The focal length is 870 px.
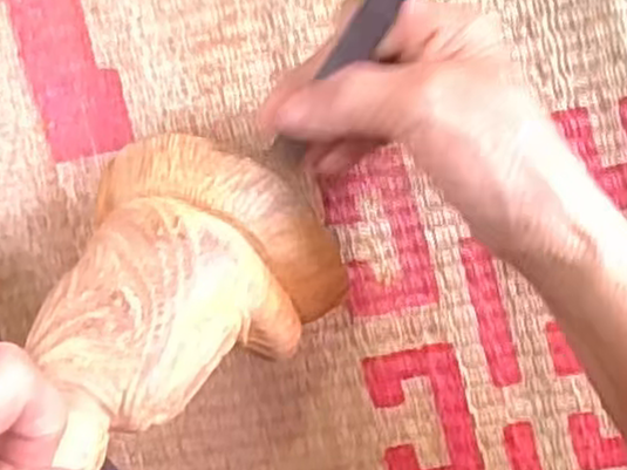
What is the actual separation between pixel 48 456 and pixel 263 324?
0.336 feet

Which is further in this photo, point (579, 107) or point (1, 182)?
point (1, 182)

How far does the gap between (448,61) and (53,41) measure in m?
0.213

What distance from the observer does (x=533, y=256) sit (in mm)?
297

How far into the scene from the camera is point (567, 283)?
0.969ft

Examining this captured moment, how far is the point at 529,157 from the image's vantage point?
28.9cm

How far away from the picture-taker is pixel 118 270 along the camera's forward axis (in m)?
0.326

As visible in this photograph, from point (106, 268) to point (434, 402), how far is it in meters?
0.174

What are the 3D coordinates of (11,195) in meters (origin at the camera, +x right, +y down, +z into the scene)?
(-0.147, -0.020, 0.431)

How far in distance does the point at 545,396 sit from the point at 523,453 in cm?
2.9

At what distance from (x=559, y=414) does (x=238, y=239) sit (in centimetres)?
17.9

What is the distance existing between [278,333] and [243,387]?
0.081m

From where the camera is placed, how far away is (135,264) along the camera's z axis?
325 millimetres

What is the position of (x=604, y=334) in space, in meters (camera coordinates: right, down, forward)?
(0.099, 0.033, 0.295)

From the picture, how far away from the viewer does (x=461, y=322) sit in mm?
410

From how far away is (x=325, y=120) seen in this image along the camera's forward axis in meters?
0.314

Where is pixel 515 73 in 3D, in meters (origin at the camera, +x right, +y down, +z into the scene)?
(0.093, -0.074, 0.392)

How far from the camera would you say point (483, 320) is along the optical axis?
40.9cm

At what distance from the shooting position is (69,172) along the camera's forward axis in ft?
1.397
